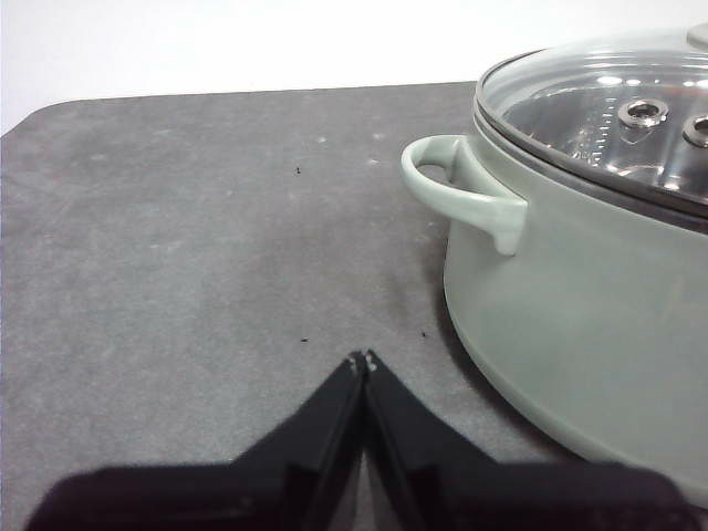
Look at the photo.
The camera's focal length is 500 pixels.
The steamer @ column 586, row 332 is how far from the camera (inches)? 7.2
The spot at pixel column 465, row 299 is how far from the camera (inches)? 9.5
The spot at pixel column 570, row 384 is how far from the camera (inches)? 7.8
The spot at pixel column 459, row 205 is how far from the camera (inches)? 7.5
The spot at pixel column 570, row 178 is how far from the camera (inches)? 6.6
